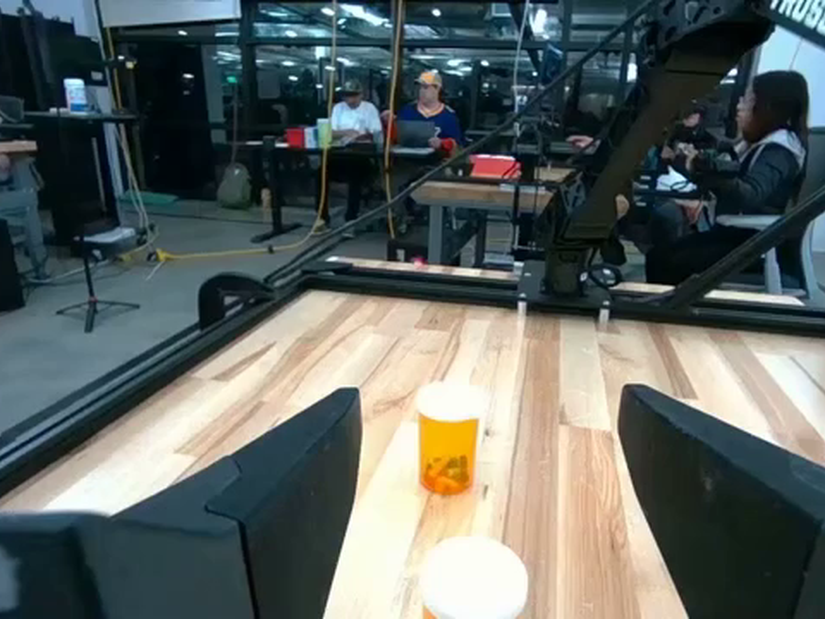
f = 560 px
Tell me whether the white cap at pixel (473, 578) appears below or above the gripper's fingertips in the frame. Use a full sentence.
The white cap at pixel (473, 578) appears below the gripper's fingertips in the frame.

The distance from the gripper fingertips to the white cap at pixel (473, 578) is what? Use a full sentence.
The separation between the fingertips and the white cap at pixel (473, 578) measures 6 in.

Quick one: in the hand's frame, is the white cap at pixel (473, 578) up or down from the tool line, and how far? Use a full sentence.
The TCP, moving up or down in the gripper frame to center on the white cap at pixel (473, 578), needs to go 5 in down.

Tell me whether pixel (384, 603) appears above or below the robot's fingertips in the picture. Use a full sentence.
Pixel (384, 603) appears below the robot's fingertips in the picture.

